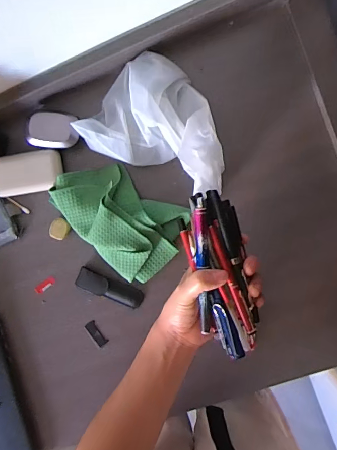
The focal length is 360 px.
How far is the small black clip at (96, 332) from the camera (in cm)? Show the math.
Edge pixels: (87, 322), (104, 345)
Actual size ≈ 4.3 cm
Size in the image = sqrt((104 - 87)^2 + (345 - 322)^2) = 29 px
Depth = focal length * actual size / size in the image = 360 * 4.3 / 29 = 53.4 cm
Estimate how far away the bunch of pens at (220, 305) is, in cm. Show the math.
Edge pixels: (200, 192), (237, 359)
Actual size ≈ 18.9 cm
Size in the image = sqrt((237 - 200)^2 + (359 - 192)^2) = 171 px
Depth = focal length * actual size / size in the image = 360 * 18.9 / 171 = 39.8 cm
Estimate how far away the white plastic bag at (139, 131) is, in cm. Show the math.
Edge pixels: (108, 90), (220, 193)
Actual size ≈ 19.1 cm
Size in the image = sqrt((220 - 108)^2 + (193 - 90)^2) = 152 px
Depth = focal length * actual size / size in the image = 360 * 19.1 / 152 = 45.2 cm
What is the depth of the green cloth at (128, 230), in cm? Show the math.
Edge pixels: (64, 172), (162, 268)
Actual size ≈ 18.5 cm
Size in the image = sqrt((162 - 64)^2 + (268 - 172)^2) = 137 px
Depth = focal length * actual size / size in the image = 360 * 18.5 / 137 = 48.6 cm
